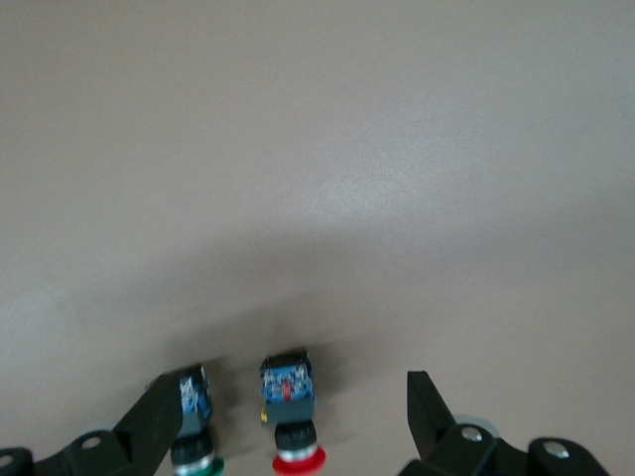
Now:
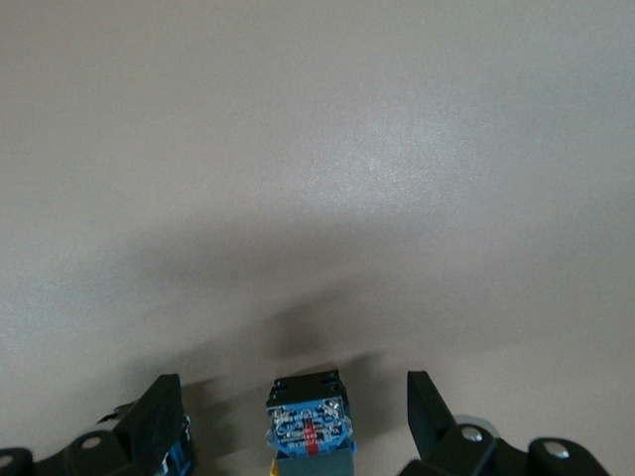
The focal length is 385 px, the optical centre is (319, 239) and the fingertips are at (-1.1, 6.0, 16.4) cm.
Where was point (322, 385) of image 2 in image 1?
[296, 360]
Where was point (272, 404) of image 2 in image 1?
[263, 369]
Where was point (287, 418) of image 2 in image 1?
[272, 379]
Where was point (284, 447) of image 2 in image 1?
[270, 397]
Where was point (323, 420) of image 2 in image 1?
[294, 380]
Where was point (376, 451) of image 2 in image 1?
[331, 404]
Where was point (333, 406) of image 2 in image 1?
[301, 370]
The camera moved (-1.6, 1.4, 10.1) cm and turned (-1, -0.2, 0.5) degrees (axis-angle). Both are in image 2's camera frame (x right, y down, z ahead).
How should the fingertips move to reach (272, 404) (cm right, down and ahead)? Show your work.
Match in image 1: (263, 369)
Lens distortion: small
Without the rotation = (263, 369) rotated by (1, 0.2, -0.5) degrees = (266, 362)
Shift in y = 362 - 404 = -42 px
Pixels from centre = 362 - 239 = 123 px
Depth = (focal length * move down - pixels from centre * move ahead) / shift = (385 * 1.4 - 123 * 10.1) / (-42) = (539 - 1242.3) / (-42) = -703.3 / (-42) = 16.7 cm
Right of the camera = (x - centre x) * depth / focal length = (272 - 319) * 16.7 / 385 = -2.0 cm
Down from the camera = (y - centre y) * depth / focal length = (404 - 239) * 16.7 / 385 = 7.2 cm
From the fingertips = (right, down, depth) - fingertips = (-2.0, 7.2, 16.7) - (-1.1, 6.0, 16.4) = (-0.9, 1.2, 0.3) cm
Would closing now pinch that exact spot? maybe
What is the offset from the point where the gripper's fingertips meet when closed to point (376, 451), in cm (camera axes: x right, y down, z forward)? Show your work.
Match in image 1: (331, 404)
Lens distortion: small
Without the rotation = (331, 404) rotated by (1, 0.2, -0.5) degrees = (334, 396)
Shift in y = 396 - 451 = -55 px
Pixels from centre = 396 - 239 = 157 px
Depth = (focal length * move down - pixels from centre * move ahead) / shift = (385 * 1.4 - 157 * 10.1) / (-55) = (539 - 1585.7) / (-55) = -1046.7 / (-55) = 19.0 cm
Right of the camera = (x - centre x) * depth / focal length = (376 - 319) * 19.0 / 385 = 2.8 cm
Down from the camera = (y - centre y) * depth / focal length = (451 - 239) * 19.0 / 385 = 10.5 cm
From the fingertips = (right, down, depth) - fingertips = (2.8, 10.5, 19.0) - (-1.1, 6.0, 16.4) = (3.9, 4.5, 2.6) cm
Would closing now pinch that exact spot? no
